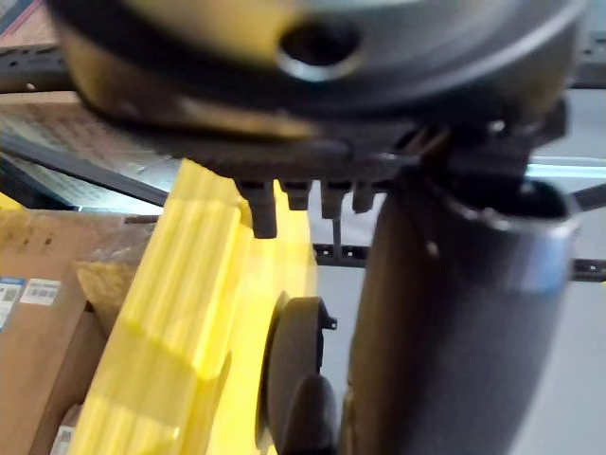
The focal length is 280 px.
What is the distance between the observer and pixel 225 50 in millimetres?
41

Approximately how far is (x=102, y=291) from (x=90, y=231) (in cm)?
8.9

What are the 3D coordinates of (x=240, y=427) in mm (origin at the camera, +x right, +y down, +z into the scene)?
(-43, 107, 166)

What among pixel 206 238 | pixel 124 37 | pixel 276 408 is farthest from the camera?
pixel 276 408

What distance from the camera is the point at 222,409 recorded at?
138 mm

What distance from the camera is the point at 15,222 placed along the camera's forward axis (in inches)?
15.34

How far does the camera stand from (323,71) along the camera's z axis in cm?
4.3

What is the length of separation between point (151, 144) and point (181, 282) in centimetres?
9.5

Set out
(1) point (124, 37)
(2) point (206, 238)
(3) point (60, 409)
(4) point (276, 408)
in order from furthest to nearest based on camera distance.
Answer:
(3) point (60, 409), (4) point (276, 408), (2) point (206, 238), (1) point (124, 37)

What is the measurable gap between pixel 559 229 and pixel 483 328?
0.66 inches

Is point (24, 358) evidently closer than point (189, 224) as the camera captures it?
No

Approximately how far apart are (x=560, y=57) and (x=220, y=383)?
15.3 centimetres

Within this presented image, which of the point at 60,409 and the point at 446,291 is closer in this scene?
the point at 446,291

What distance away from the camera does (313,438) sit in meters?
0.107

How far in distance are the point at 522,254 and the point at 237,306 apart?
0.427ft

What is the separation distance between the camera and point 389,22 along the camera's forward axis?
1.49 inches

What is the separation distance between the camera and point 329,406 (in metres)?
0.116

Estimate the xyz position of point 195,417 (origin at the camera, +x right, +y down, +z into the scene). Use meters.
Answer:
(-0.049, 0.072, 0.117)

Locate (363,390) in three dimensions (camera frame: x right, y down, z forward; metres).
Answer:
(0.010, 0.032, 0.061)

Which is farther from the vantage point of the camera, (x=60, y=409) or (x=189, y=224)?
(x=60, y=409)

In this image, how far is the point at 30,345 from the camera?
1.062ft

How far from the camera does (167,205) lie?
0.478 feet

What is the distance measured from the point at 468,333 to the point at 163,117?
6.0cm
